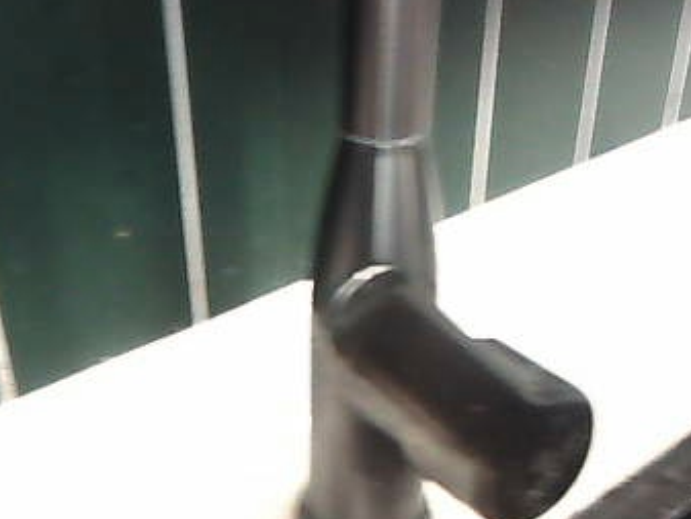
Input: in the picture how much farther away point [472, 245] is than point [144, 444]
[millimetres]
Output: About 119 millimeters.
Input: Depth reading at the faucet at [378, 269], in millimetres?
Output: About 262 millimeters.
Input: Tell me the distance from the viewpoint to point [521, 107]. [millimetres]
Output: About 435 millimeters.
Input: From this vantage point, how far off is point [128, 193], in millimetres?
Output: About 300 millimeters.
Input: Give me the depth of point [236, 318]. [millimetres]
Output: About 348 millimeters.
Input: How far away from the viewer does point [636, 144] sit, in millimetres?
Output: About 515 millimeters.
